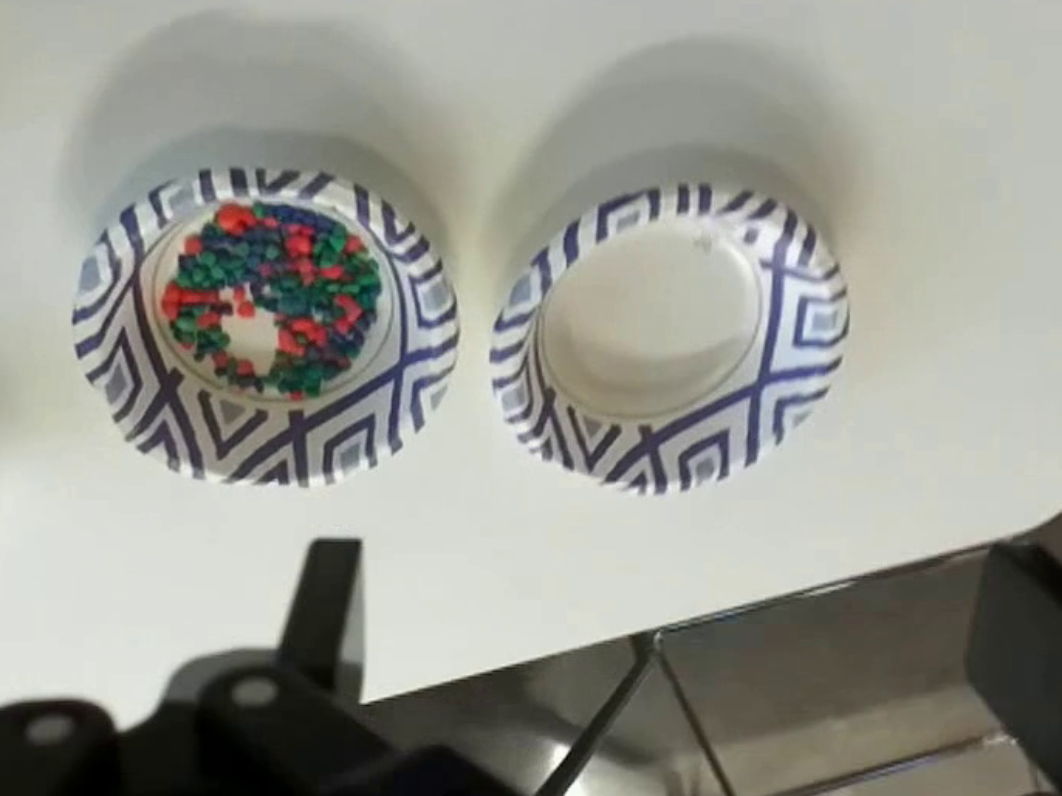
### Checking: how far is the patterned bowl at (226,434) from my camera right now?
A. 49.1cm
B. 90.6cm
A

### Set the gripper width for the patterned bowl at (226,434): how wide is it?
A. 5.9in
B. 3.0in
A

